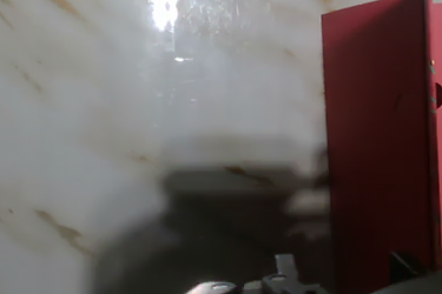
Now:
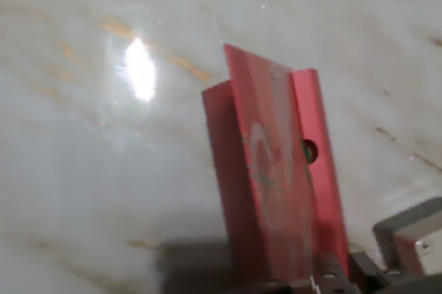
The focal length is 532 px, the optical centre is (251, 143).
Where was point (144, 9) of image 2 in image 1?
out of view
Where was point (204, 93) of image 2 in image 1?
[324, 17]
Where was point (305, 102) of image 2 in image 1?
[438, 40]
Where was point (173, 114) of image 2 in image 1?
[288, 36]
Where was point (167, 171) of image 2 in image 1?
[273, 97]
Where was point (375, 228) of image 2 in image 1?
out of view
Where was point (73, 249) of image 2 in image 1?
[167, 166]
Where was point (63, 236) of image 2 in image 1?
[158, 151]
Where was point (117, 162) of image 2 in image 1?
[222, 81]
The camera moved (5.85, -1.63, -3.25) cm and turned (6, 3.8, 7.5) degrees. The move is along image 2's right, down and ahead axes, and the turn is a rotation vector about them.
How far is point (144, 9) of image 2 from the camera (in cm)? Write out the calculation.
Match in image 1: out of view, so can't triangulate
Depth: about 44.8 cm
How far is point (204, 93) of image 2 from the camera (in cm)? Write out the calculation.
Match in image 1: (324, 17)
Lens distortion: small
Corrected for the turn = (324, 17) rotated by (-6, -3.8, -7.5) degrees = (274, 69)
Shift in x = 274 - 204 = 70 px
Pixels from centre = 274 - 251 = 23 px
Depth = (focal length * move right - pixels from centre * move ahead) / shift = (532 * 5.85 - 23 * (-3.25)) / 70 = (3112.2 - (-74.75)) / 70 = 3186.95 / 70 = 45.5 cm
